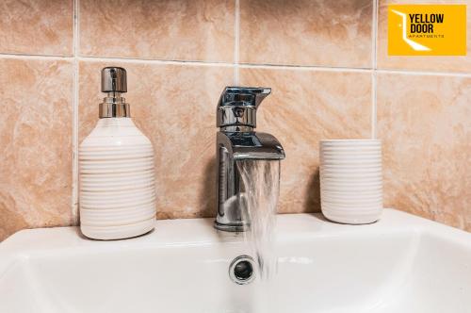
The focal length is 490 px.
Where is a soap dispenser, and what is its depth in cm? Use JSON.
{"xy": [117, 169], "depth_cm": 51.5}
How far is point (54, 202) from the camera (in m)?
0.589
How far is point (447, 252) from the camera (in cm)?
52.9
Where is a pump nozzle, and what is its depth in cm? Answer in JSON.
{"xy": [114, 92], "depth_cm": 53.2}
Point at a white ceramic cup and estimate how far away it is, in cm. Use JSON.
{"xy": [351, 180], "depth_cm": 57.6}
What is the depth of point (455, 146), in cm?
69.5
